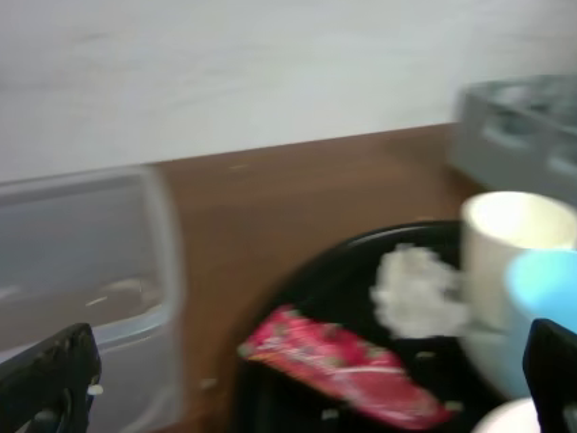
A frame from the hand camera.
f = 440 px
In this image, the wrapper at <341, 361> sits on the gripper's right.
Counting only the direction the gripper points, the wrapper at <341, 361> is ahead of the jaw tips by 0.14 m.
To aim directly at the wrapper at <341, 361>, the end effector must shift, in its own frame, down.
